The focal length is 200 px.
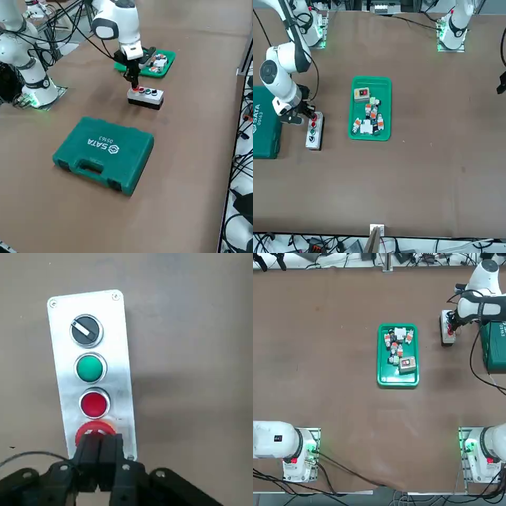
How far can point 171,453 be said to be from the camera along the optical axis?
0.276 m

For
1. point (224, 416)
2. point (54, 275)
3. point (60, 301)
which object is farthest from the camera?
point (224, 416)

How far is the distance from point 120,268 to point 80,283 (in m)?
0.052

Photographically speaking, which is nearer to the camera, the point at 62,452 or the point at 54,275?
the point at 54,275

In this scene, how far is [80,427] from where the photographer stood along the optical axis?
182 mm

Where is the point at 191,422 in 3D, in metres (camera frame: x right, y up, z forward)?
(0.084, -0.057, 0.270)

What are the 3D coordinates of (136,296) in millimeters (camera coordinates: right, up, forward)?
(11, 100, 247)

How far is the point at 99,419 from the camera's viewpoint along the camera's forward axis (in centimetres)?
19.2

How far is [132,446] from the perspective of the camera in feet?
0.660

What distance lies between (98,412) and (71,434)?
0.039 metres

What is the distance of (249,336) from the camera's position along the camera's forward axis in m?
0.254

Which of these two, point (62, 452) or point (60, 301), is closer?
point (60, 301)

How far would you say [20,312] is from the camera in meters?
0.249

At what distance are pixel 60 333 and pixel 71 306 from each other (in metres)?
0.026

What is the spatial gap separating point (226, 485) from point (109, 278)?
0.311 meters

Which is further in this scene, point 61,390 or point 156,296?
point 156,296

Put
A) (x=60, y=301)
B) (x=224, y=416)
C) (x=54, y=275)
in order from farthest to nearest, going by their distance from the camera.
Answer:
(x=224, y=416)
(x=54, y=275)
(x=60, y=301)

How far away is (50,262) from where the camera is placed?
0.791 ft

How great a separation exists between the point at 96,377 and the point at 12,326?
5.96 inches

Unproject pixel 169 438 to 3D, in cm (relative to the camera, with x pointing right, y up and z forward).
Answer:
(5.6, -7.9, 27.3)

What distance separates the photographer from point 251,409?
26.7 cm

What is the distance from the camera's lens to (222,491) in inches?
11.18

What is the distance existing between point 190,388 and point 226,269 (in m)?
0.145
